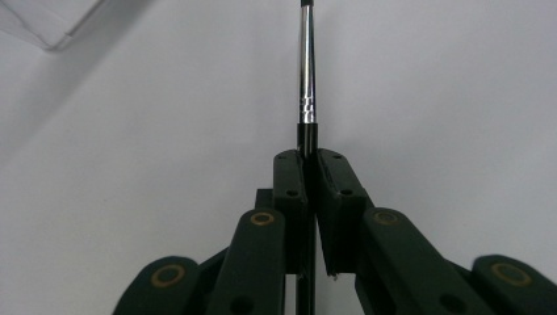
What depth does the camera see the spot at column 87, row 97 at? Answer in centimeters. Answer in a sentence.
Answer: The camera sees the spot at column 87, row 97 at a depth of 13.1 cm.
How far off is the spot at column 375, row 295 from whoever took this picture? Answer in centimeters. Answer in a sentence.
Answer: Looking through the camera, the spot at column 375, row 295 is about 6.5 cm away.
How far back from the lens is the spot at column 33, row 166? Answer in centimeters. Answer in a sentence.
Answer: In this image, the depth of the spot at column 33, row 166 is roughly 13.1 cm.
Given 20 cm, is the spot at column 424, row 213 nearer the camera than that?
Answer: yes
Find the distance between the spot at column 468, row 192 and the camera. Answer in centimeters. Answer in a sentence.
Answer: Seen from the camera, the spot at column 468, row 192 lies at a depth of 12.3 cm.
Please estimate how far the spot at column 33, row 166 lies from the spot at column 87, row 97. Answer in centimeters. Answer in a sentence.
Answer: The vector from the spot at column 33, row 166 to the spot at column 87, row 97 has a length of 4.1 cm.
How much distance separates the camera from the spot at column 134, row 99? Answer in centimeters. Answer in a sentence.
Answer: The spot at column 134, row 99 lies at roughly 13.0 cm from the camera.
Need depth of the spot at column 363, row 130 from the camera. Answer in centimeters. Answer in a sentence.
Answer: The distance from the camera to the spot at column 363, row 130 is 12.6 cm.
